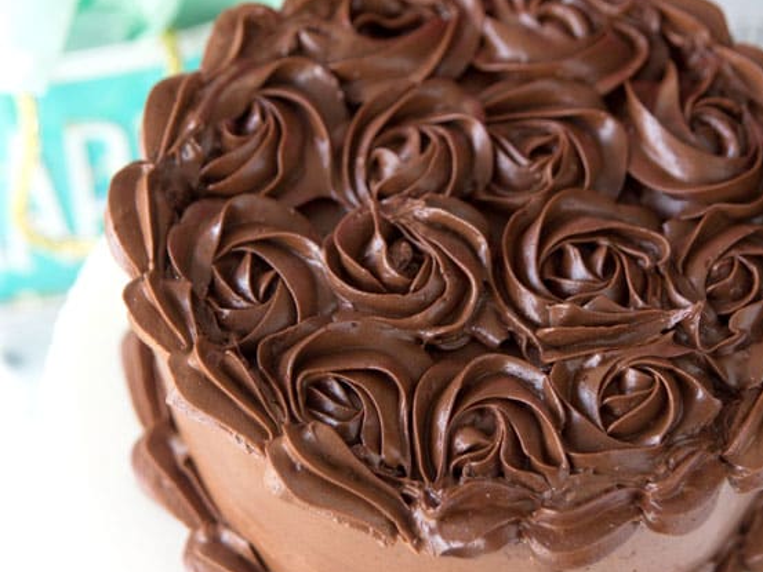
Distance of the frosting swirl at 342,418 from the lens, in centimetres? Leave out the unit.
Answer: 58.7
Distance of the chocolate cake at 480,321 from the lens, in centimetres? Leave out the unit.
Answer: 61.2
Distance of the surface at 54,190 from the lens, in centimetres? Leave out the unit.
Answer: 77.3
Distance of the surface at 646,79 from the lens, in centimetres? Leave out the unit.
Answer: 67.9
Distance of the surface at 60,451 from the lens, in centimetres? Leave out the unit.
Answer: 67.0
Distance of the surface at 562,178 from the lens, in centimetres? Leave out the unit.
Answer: 64.2
